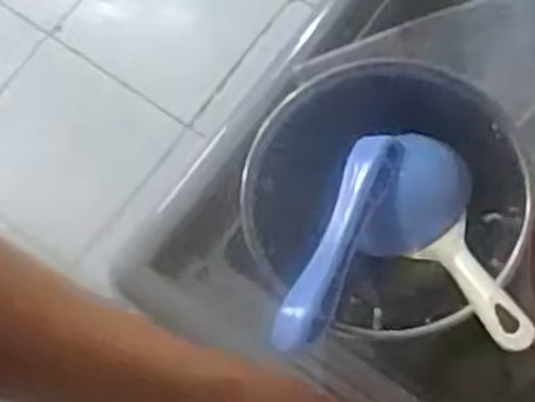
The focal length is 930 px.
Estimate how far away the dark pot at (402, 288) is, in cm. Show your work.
Endpoints: (237, 202), (532, 202)
True size ≈ 20.7 cm
Size in the image = 532 - 237 = 295 px
Depth = focal length · true size / size in the image = 930 · 20.7 / 295 = 65.3 cm
